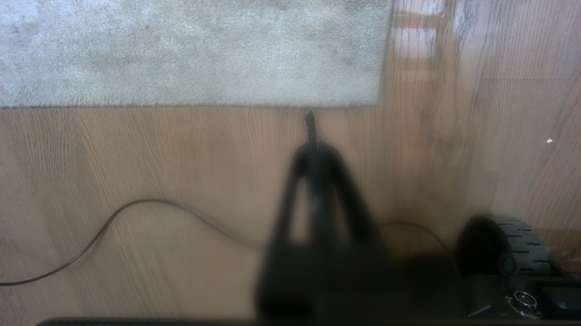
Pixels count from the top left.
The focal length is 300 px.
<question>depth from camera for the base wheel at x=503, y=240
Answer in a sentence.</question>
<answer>Measured from the camera, the base wheel at x=503, y=240 is 435 millimeters away.</answer>
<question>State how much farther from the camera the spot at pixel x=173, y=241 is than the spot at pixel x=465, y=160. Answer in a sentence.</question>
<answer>The spot at pixel x=173, y=241 sits deeper in the scene than the spot at pixel x=465, y=160, by 83 millimeters.</answer>
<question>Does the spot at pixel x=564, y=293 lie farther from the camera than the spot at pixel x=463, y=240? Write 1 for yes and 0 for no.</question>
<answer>0</answer>
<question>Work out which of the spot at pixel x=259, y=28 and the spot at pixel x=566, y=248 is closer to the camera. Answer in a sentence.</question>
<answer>The nearer to the camera, of the spot at pixel x=259, y=28 and the spot at pixel x=566, y=248, is the spot at pixel x=259, y=28.</answer>
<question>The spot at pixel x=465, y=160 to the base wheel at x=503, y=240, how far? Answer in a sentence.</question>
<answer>The actual distance between the spot at pixel x=465, y=160 and the base wheel at x=503, y=240 is close to 134 millimeters.</answer>
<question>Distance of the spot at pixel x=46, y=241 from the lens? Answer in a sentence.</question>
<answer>The estimated depth of the spot at pixel x=46, y=241 from the camera is 589 millimeters.</answer>
